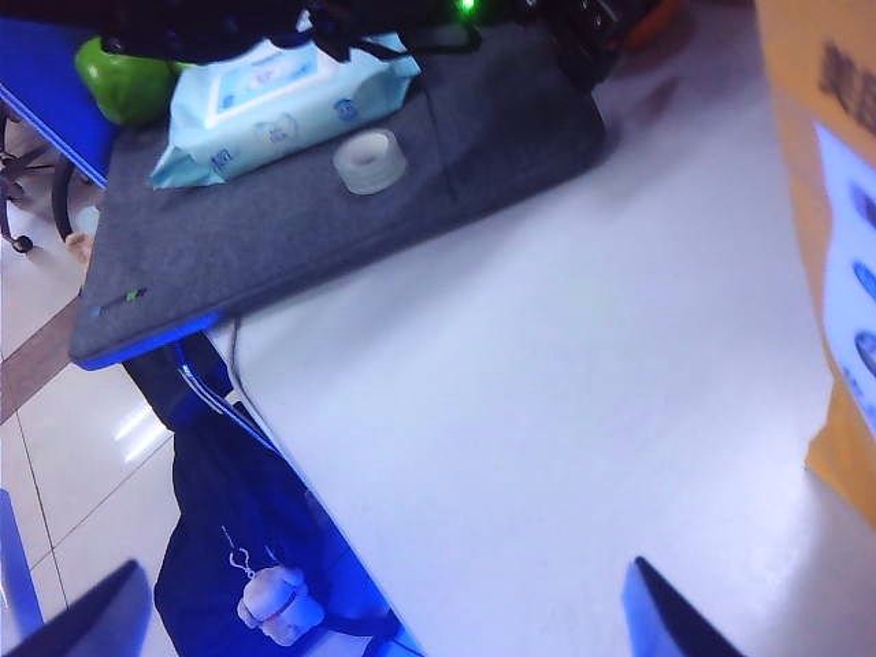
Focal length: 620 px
To reach the bag near x=838, y=205, the hand has to go right.
In this image, the depth of the bag near x=838, y=205 is roughly 4 inches.
